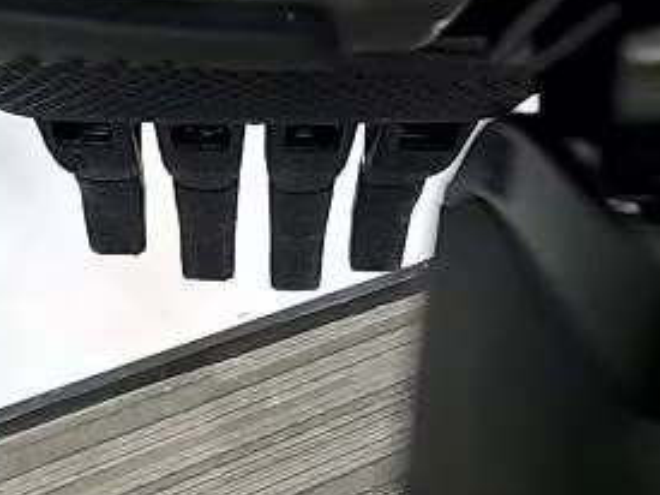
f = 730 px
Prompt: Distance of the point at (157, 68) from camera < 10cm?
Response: Yes.

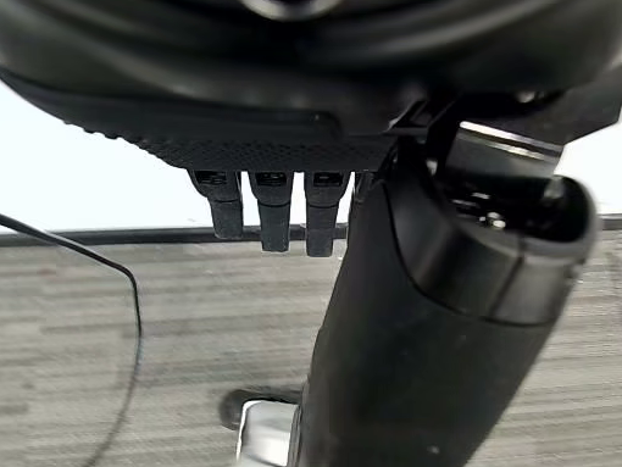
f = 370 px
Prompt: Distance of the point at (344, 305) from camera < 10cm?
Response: Yes.

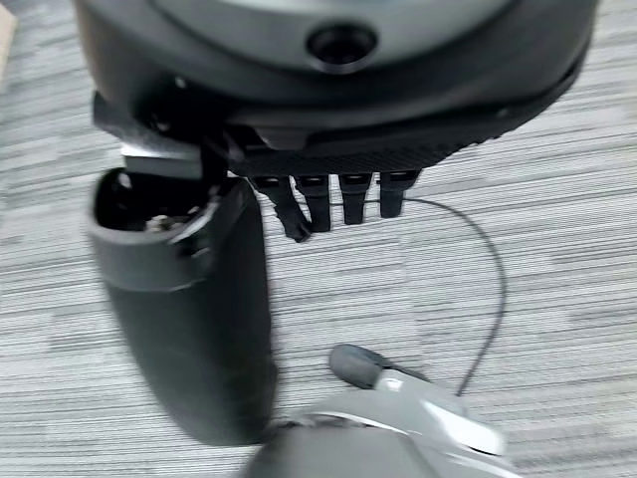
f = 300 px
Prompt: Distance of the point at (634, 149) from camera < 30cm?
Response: No.

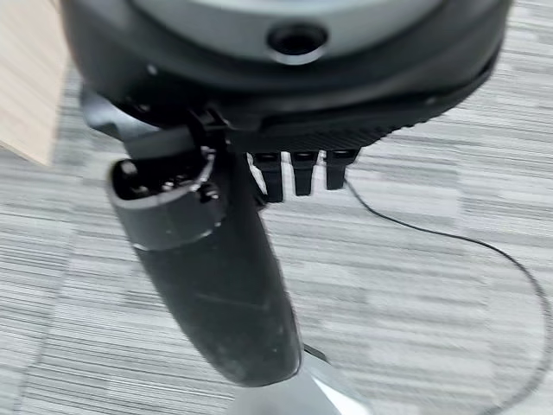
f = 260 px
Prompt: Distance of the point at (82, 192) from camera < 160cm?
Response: Yes.

